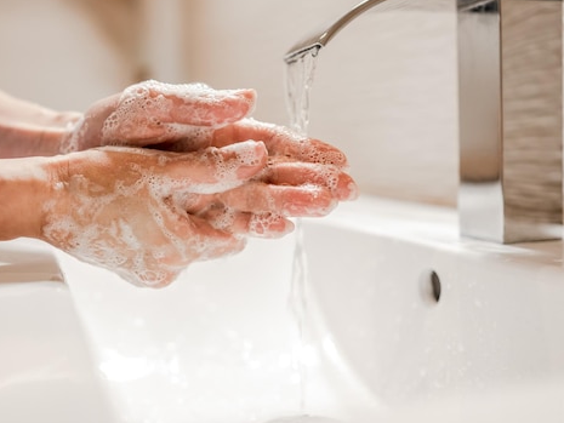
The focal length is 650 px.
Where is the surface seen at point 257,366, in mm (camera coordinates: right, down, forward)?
(-25, 161, 681)

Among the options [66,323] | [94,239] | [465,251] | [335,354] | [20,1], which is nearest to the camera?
[66,323]

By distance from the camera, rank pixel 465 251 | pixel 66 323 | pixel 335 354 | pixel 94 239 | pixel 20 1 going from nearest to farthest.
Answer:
pixel 66 323, pixel 94 239, pixel 465 251, pixel 335 354, pixel 20 1

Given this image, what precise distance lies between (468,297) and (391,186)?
0.47 meters

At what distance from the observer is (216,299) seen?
0.77 meters

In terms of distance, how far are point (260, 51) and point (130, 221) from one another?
1.09m

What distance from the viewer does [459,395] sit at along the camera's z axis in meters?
0.52

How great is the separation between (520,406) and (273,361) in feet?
1.17

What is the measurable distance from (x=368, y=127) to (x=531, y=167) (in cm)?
47

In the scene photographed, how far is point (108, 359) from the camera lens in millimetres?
678

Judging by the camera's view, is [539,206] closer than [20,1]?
Yes

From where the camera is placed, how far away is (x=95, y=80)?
2.09 meters

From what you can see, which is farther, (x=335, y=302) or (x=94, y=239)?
(x=335, y=302)

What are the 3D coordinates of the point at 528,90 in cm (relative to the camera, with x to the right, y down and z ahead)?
(22, -11, 59)

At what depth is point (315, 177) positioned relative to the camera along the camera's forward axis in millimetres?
508

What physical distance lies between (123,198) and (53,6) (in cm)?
180

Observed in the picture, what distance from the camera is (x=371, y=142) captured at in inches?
40.9

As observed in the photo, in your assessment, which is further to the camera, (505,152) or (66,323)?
(505,152)

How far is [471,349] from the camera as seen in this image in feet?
1.75

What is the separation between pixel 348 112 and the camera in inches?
43.2

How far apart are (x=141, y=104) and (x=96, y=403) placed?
25 centimetres

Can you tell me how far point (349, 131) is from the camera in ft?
3.61

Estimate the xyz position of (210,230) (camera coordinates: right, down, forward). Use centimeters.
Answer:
(-6, 2, 51)
